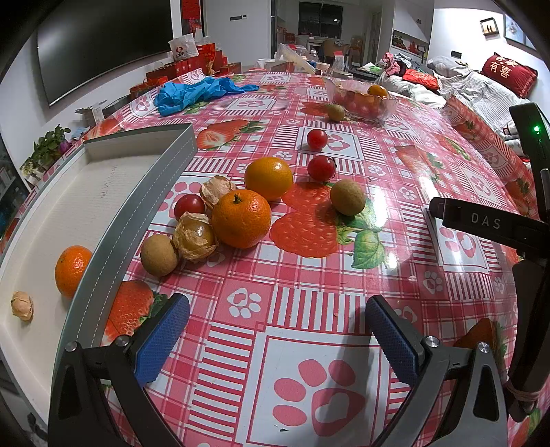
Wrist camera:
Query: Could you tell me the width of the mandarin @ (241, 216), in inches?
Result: 1.4 inches.
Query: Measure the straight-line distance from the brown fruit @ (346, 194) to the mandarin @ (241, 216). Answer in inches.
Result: 2.9 inches.
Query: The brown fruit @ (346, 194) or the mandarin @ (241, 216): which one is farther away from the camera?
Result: The brown fruit.
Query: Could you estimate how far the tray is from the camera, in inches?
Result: 6.3 inches.
